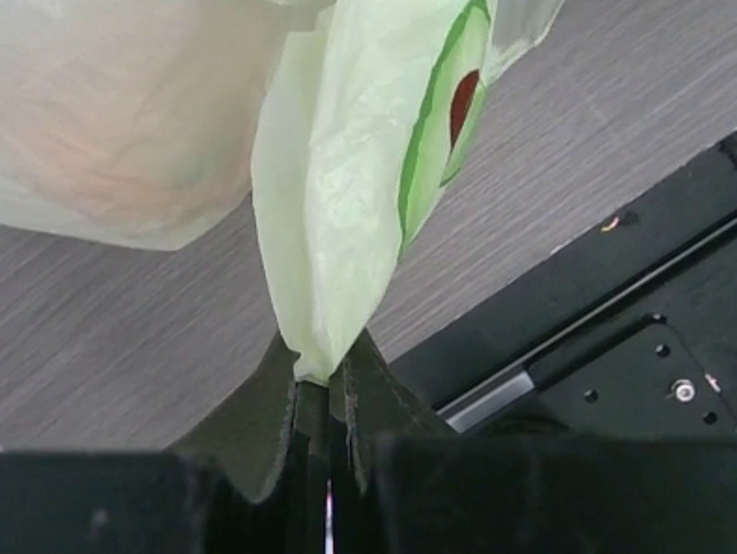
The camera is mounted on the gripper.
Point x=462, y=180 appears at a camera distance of 35.5 cm.
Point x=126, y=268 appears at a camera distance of 37.9 cm.
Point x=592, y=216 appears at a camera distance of 35.3 cm.
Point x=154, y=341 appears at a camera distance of 38.6 cm.
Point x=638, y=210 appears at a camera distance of 36.5 cm.
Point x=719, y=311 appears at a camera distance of 35.7 cm.
